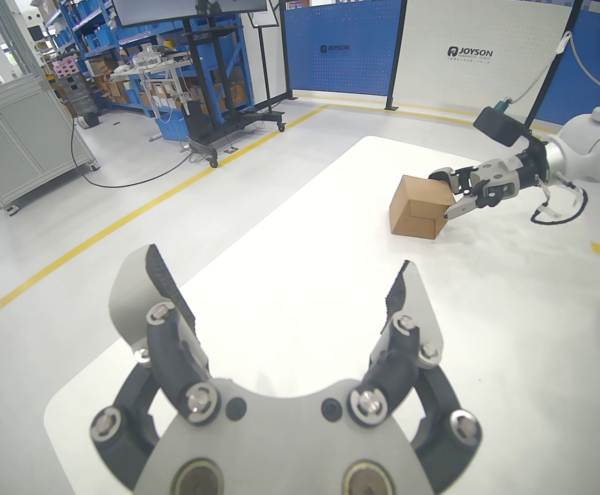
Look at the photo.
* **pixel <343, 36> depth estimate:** 2.474 m.
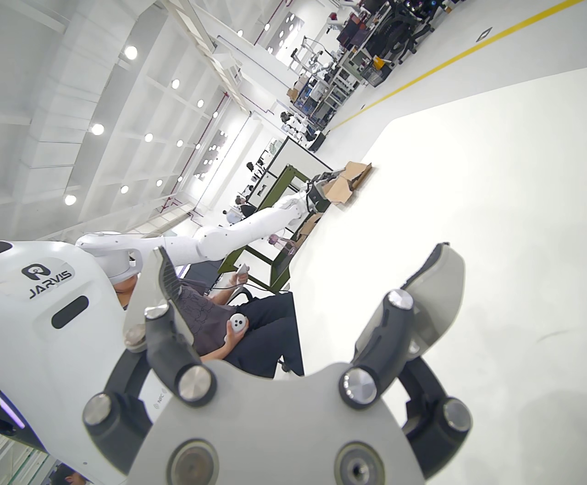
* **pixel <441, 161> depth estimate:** 0.376 m.
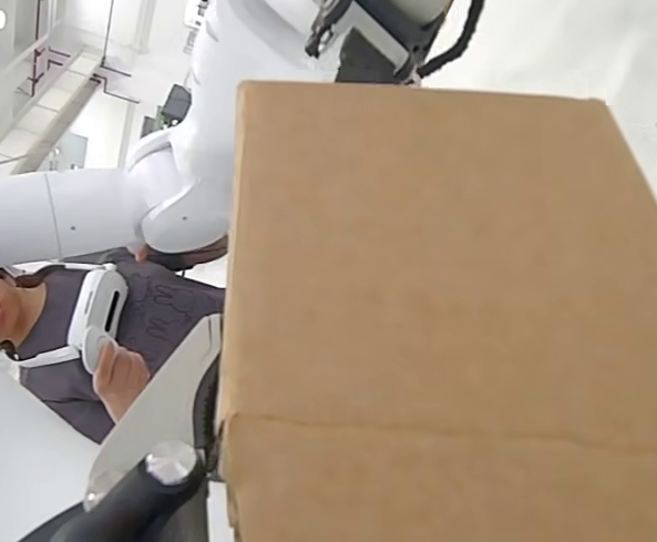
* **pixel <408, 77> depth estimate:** 0.202 m.
